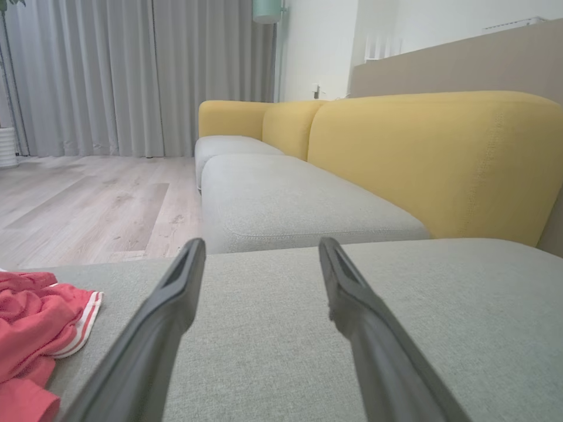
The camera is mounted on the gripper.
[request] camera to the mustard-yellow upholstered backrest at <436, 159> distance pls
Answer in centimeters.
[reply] Around 81.0 cm
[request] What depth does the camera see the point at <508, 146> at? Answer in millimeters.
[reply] Around 686 mm
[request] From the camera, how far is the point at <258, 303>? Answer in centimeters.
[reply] Around 31.8 cm
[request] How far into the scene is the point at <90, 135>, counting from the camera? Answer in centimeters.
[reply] Around 312.3 cm
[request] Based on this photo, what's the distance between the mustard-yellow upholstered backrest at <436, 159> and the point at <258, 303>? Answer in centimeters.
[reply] Around 70.8 cm
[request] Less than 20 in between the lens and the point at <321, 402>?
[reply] Yes
